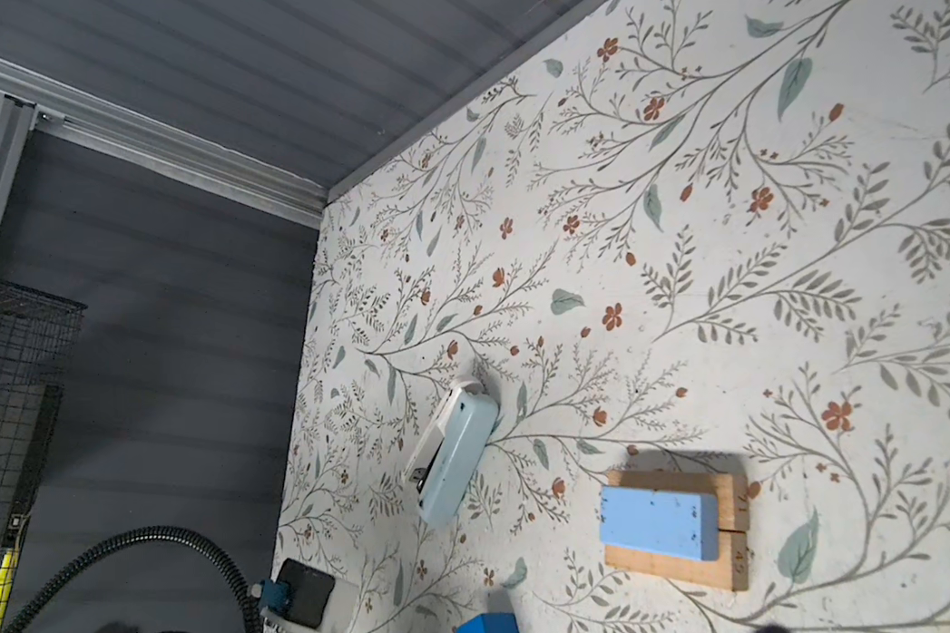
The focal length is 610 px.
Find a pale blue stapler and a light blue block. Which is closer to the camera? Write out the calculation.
Pale blue stapler: pixel (448, 452), depth ≈ 45.7 cm
Light blue block: pixel (653, 521), depth ≈ 30.7 cm
Depths: 30.7 < 45.7
Closer: light blue block
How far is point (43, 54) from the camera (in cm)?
66.5
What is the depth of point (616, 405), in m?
0.376
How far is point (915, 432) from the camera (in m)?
0.251
